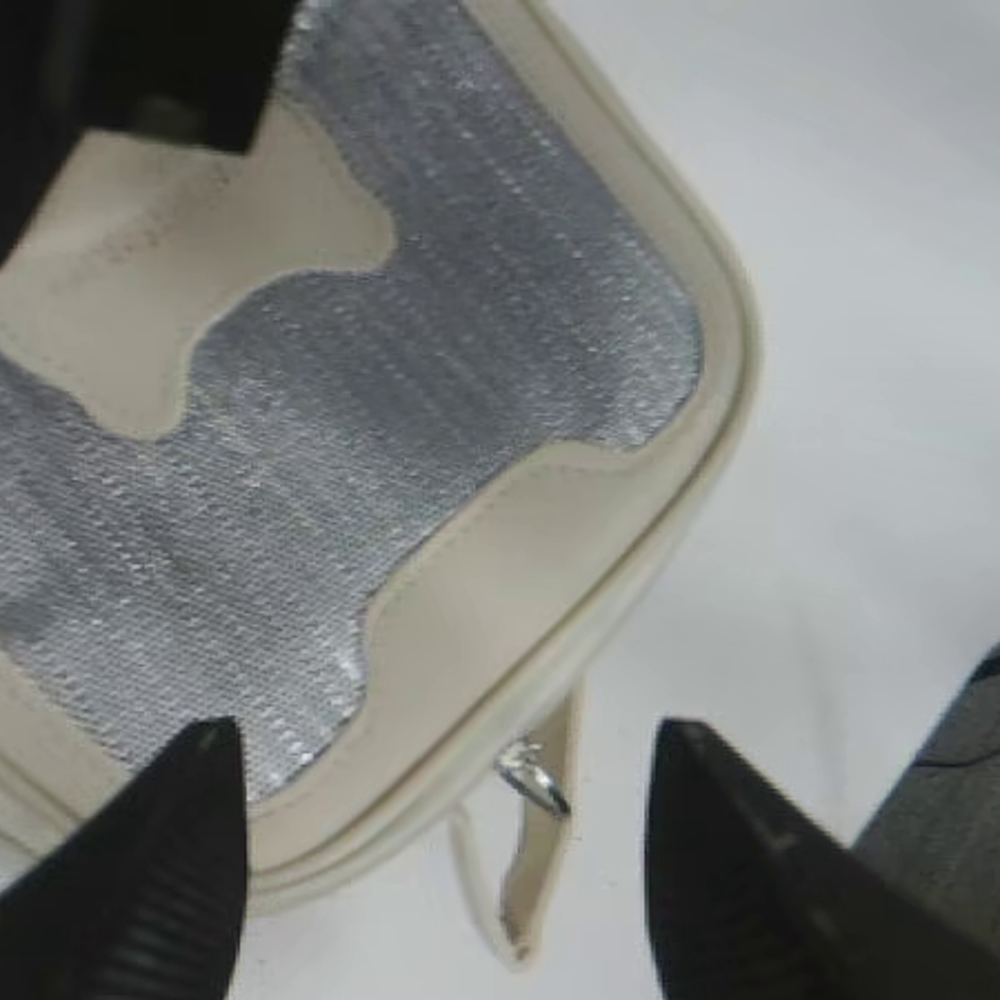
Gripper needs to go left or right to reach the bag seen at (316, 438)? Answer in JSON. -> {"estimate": "left"}
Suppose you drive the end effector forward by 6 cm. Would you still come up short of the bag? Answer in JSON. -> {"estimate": true}
